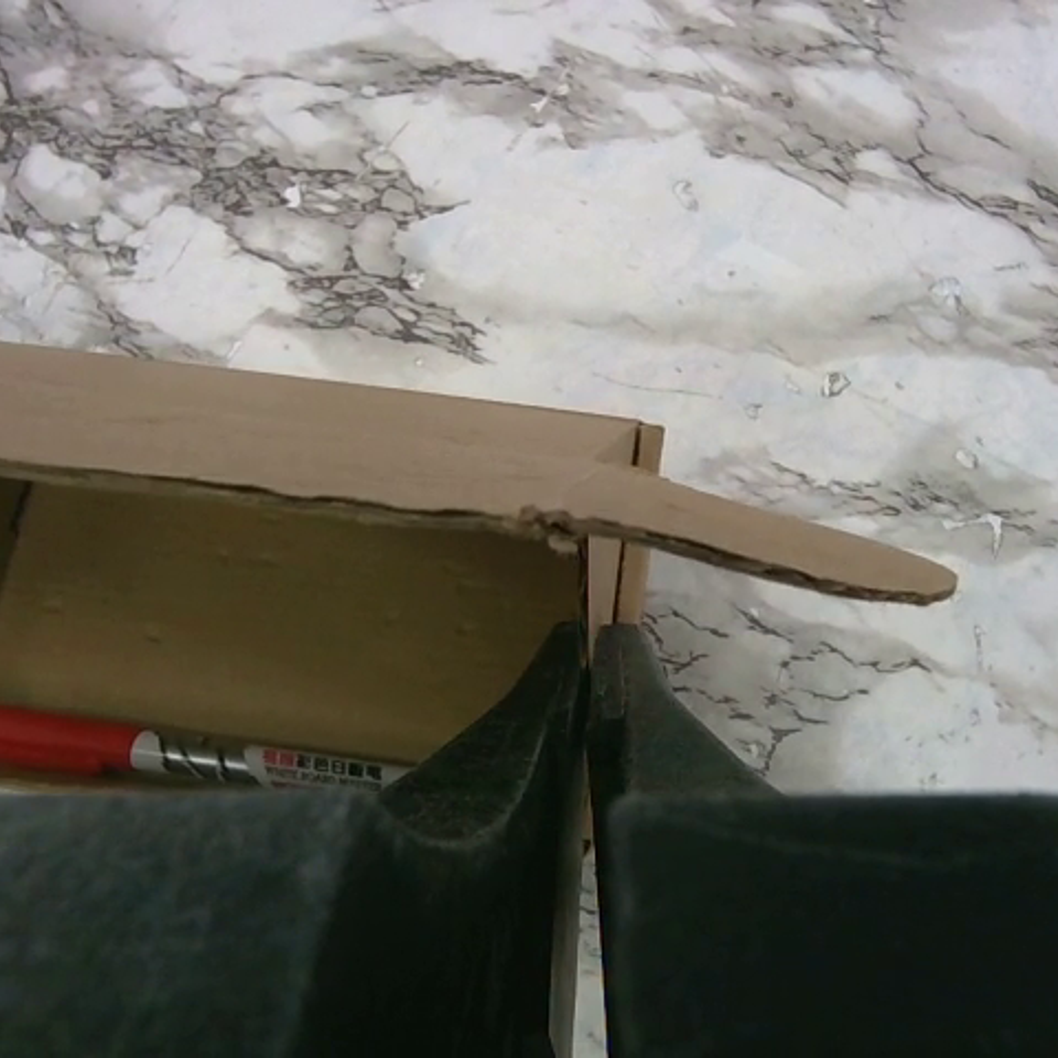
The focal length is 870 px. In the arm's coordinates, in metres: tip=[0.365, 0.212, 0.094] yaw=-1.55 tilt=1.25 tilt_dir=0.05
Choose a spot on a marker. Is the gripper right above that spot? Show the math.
Marker: pixel (20, 737)
Where the gripper would land: (626, 713)
Gap right in the image ≈ -0.138 m
Gap up in the image ≈ -0.008 m
Image right, in the arm's axes = (cos(yaw), sin(yaw)) = (cos(-1.55), sin(-1.55)) = (0.021, -1.000)
Image up, in the arm's axes = (-sin(yaw), cos(yaw)) = (1.000, 0.021)
Move = gap right * image right + gap up * image up = -0.138 * (0.021, -1.000) + (-0.008) * (1.000, 0.021) = (-0.011, 0.138) m
Goal = tip + move = (0.365, 0.212) + (-0.011, 0.138) = (0.354, 0.350) m
Distance to move = sqrt((-0.011)^2 + 0.138^2) = 0.138 m
Lined up (within 0.02 m)? 0.138 >= 0.02, so no
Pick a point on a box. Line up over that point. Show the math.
Box: pixel (270, 560)
Where the gripper would land: (626, 713)
Gap right in the image ≈ -0.087 m
Gap up in the image ≈ 0.035 m
Image right, in the arm's axes = (cos(yaw), sin(yaw)) = (cos(-1.55), sin(-1.55)) = (0.021, -1.000)
Image up, in the arm's axes = (-sin(yaw), cos(yaw)) = (1.000, 0.021)
Move = gap right * image right + gap up * image up = -0.087 * (0.021, -1.000) + 0.035 * (1.000, 0.021) = (0.033, 0.088) m
Goal = tip + move = (0.365, 0.212) + (0.033, 0.088) = (0.398, 0.300) m
Distance to move = sqrt(0.033^2 + 0.088^2) = 0.094 m
Lined up before moving (within 0.02 m)? 0.094 >= 0.02, so no
